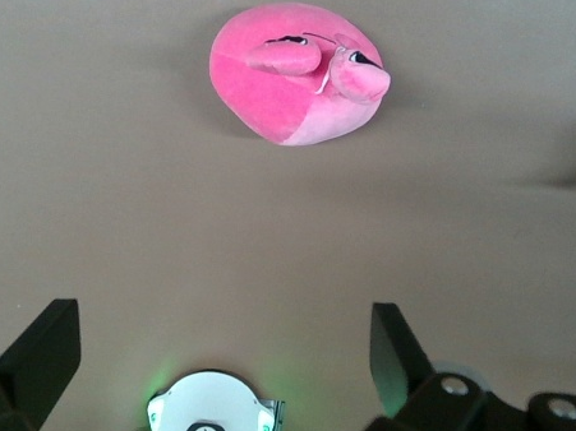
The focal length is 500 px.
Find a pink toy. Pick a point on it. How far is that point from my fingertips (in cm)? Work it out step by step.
Where the fingertips would meet: at (225, 333), depth ≈ 16.4 cm
Pink toy: at (296, 72), depth ≈ 41.5 cm
Forward = object depth - fingertip depth = 41.5 - 16.4 = 25.1 cm
Right of the fingertips ≈ 4.4 cm
Down from the fingertips ≈ -12.5 cm
Total distance = √(forward² + right² + down²) = √(25.1² + 4.4² + (-12.5)²) = 28.4 cm
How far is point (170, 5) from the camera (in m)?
0.58
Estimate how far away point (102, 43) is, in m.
0.59
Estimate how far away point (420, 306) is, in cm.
66.5
